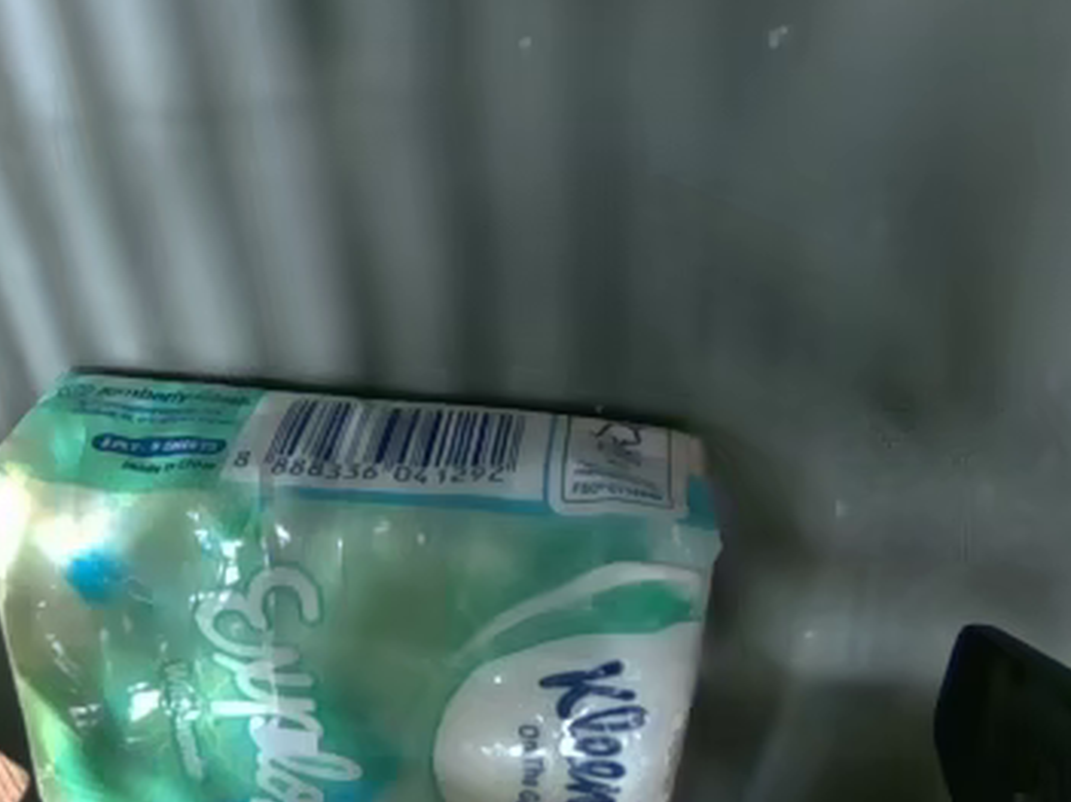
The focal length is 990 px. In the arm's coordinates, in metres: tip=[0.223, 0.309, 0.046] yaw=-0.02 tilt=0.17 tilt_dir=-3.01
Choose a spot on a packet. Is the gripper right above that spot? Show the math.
Packet: pixel (355, 593)
Going straight down, the gripper lands at: (437, 680)
Gap right in the image: about -0.008 m
Gap up in the image: about 0.008 m
Image right, in the arm's axes = (cos(yaw), sin(yaw)) = (cos(-0.02), sin(-0.02)) = (1.000, -0.020)
Image up, in the arm's axes = (-sin(yaw), cos(yaw)) = (0.020, 1.000)
Move = gap right * image right + gap up * image up = -0.008 * (1.000, -0.020) + 0.008 * (0.020, 1.000) = (-0.008, 0.008) m
Goal = tip + move = (0.223, 0.309) + (-0.008, 0.008) = (0.215, 0.317) m
Length of the move = sqrt((-0.008)^2 + 0.008^2) = 0.011 m
Lined up (within 0.02 m)? 0.011 < 0.02, so yes
